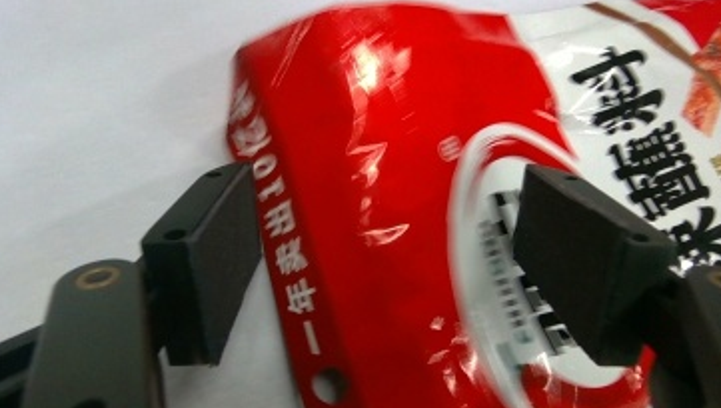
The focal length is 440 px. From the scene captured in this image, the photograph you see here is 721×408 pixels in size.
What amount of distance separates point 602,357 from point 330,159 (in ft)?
0.221

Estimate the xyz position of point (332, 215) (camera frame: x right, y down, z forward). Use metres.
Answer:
(-0.006, 0.002, 0.099)

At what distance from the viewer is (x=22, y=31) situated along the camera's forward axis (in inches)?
4.17

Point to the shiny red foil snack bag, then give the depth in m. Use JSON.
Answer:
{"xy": [406, 165], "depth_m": 0.106}

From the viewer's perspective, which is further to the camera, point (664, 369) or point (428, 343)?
point (428, 343)

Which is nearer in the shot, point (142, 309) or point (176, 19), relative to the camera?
point (142, 309)

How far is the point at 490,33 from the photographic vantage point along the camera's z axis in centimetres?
13.2

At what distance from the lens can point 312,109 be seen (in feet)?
0.339

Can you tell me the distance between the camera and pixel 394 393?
0.093m

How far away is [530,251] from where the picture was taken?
0.099 m

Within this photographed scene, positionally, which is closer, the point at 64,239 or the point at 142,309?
the point at 142,309

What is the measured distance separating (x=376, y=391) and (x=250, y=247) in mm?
42

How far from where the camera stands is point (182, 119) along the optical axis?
111mm

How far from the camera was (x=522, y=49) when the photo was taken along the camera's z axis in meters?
0.134

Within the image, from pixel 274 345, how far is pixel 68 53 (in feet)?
0.291

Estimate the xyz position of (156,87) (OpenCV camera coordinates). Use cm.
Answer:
(-5.2, -3.0, 11.1)

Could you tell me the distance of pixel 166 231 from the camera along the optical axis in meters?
0.070

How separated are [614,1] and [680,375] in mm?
140
